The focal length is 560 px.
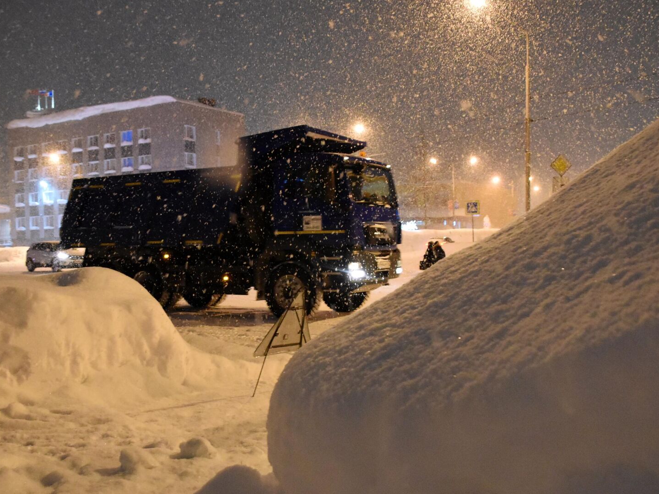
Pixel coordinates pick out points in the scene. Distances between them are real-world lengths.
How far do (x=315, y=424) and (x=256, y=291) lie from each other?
9.56m

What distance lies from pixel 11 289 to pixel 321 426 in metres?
4.43

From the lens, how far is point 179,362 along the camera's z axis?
6126mm

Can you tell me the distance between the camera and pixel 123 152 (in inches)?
2428

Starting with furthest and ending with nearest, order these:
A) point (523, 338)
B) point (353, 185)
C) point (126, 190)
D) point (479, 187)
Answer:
point (479, 187), point (126, 190), point (353, 185), point (523, 338)

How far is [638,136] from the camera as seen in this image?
113 inches

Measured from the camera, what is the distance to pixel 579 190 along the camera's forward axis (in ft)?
9.01

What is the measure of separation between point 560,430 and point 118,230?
12.7 m

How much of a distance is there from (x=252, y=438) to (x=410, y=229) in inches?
1660

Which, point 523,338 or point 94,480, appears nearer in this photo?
point 523,338

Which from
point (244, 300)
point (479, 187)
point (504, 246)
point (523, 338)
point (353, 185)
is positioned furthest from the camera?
point (479, 187)

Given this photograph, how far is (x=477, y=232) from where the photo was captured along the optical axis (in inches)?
1619

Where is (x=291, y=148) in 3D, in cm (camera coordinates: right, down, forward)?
(-75, -194, 1109)

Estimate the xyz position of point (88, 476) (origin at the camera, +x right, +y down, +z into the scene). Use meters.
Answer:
(-1.53, 1.46, 3.58)

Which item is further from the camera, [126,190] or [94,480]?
[126,190]

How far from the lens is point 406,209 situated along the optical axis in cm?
5962

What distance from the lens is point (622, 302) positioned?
1.78 metres

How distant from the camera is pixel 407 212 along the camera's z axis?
202ft

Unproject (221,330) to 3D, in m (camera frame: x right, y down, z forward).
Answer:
(-2.00, 1.56, 10.40)

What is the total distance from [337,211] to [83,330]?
605 cm

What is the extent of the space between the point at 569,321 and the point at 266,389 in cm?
465

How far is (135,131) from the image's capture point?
61111 millimetres
